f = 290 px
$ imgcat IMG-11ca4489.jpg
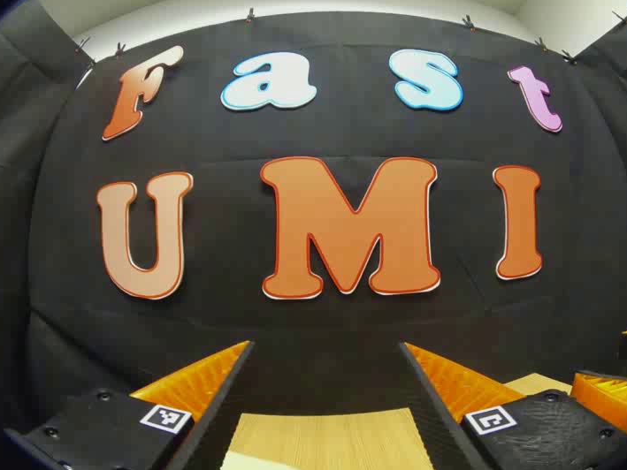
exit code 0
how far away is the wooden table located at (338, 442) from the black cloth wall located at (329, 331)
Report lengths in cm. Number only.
32

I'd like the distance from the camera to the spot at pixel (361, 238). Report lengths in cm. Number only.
59

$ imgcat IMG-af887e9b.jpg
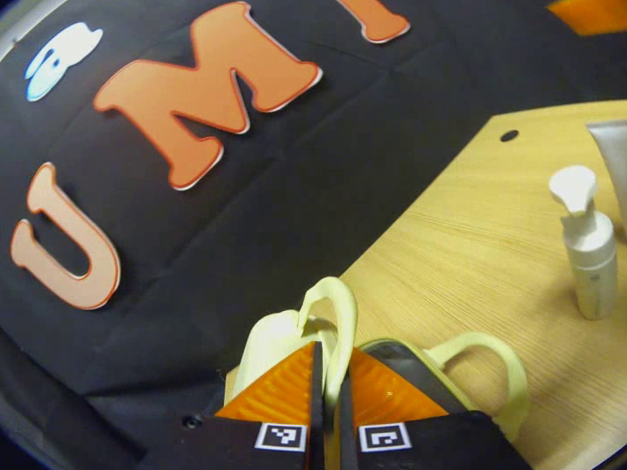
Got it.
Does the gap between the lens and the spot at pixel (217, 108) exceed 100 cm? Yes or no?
No

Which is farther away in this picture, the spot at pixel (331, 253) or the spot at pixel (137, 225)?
spot at pixel (331, 253)

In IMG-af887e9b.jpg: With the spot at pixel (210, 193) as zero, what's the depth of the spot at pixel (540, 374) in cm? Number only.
-36

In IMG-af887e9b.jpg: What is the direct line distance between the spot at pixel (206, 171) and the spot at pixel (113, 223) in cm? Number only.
24

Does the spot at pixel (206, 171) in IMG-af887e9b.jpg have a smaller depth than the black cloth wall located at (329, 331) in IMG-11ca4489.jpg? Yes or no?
Yes

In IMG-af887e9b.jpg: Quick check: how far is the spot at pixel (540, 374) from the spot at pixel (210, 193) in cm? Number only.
63

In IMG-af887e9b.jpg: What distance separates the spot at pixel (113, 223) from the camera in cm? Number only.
50

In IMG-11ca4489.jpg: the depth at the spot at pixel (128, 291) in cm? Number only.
60

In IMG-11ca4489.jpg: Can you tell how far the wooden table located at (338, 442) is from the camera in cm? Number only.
49

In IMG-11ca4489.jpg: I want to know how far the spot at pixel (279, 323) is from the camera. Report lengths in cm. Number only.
60

